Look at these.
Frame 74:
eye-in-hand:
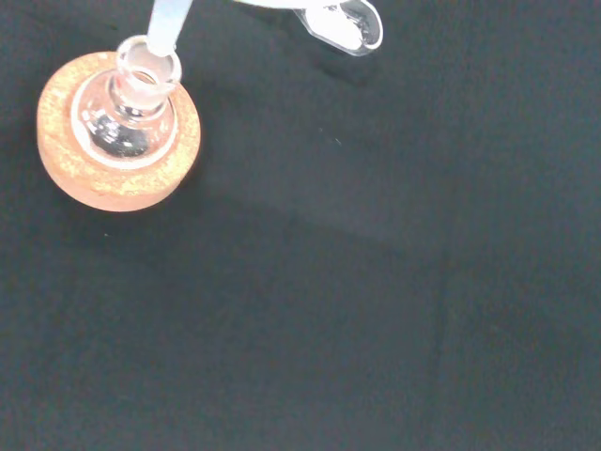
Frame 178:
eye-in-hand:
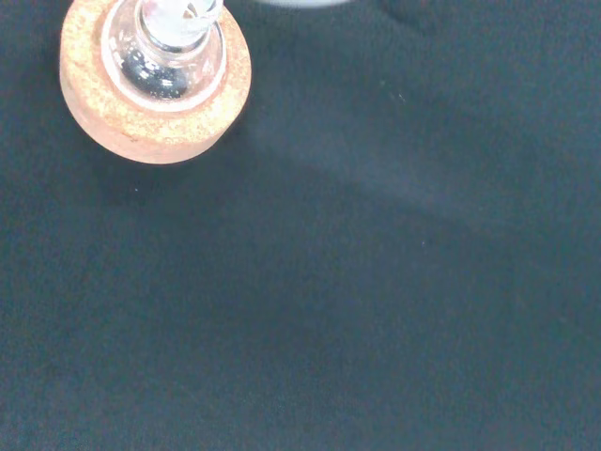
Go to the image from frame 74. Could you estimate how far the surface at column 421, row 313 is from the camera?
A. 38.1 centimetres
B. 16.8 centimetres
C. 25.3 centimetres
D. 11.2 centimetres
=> A.
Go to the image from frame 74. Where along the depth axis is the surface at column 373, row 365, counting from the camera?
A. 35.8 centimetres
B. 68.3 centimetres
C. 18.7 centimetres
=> A.
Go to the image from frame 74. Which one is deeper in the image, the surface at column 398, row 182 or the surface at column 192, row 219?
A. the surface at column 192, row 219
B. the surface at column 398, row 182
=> B.
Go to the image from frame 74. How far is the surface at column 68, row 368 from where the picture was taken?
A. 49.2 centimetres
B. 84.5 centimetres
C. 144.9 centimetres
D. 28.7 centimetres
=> D.
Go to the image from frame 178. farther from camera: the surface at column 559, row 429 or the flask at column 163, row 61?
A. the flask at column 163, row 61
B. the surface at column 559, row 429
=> B.
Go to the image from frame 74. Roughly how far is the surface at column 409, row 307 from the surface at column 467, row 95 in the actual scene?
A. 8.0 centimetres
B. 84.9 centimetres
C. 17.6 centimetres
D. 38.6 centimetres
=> C.
